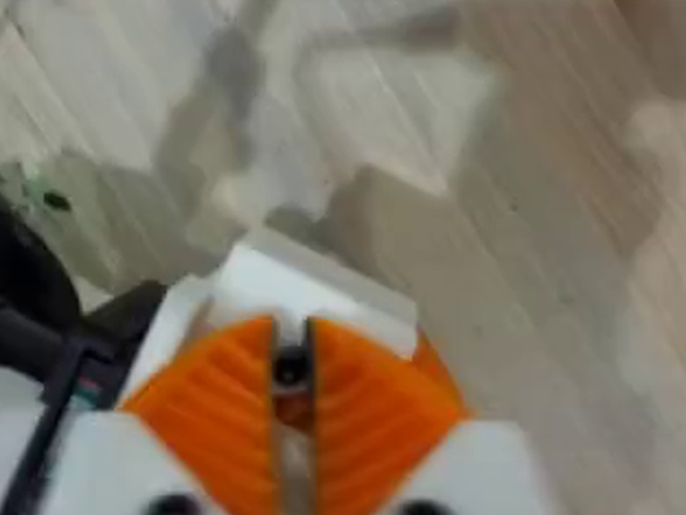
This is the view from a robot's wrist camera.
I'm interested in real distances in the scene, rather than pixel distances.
The vector from the spot at pixel (266,18) to the spot at pixel (143,367) has a length of 215 mm.
Looking at the spot at pixel (143,367) and the spot at pixel (154,110), what sits nearer the lens is the spot at pixel (143,367).
The distance from the spot at pixel (307,36) to the spot at pixel (154,110) is 81 mm.
The actual distance between the spot at pixel (40,329) and the spot at pixel (509,42) is close to 225 mm.
